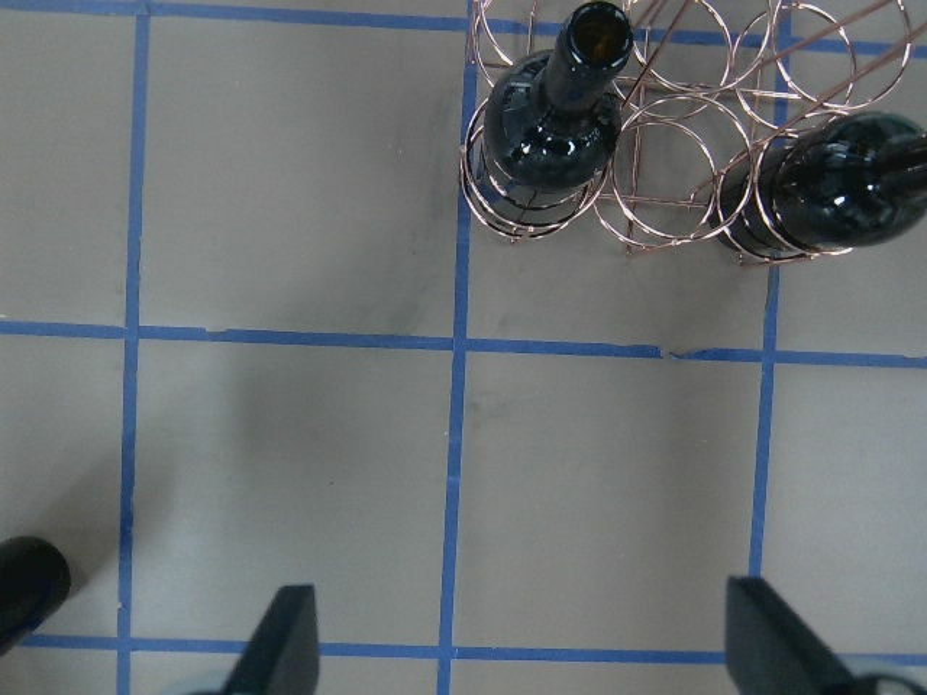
For the fingertips to be even with the bottle seen at (845, 187), the arm must advance 0.200 meters.
Relative to where the jaws point in the wrist view, the bottle seen at (845, 187) is 0.124 meters up.
From the hand's current position, the bottle seen at (845, 187) is to the right.
